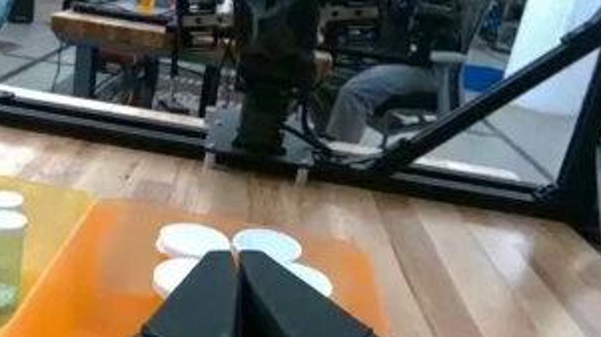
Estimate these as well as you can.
Q: From this vantage point, how far off is point <82, 302> in cm? Return JSON.
A: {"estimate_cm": 41.2}
Q: Point <598, 220> or point <246, 336>: which one is nearer the camera? Return JSON.
A: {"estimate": "point <246, 336>"}
Q: Depth of point <12, 146> from the viewer in cm? Return JSON.
A: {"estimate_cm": 68.5}
Q: Out of point <592, 154> and point <282, 14>, which one is the farther away? Return JSON.
A: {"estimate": "point <592, 154>"}
Q: does the camera sit more than 110 cm from point <258, 44>
Return JSON.
A: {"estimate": false}
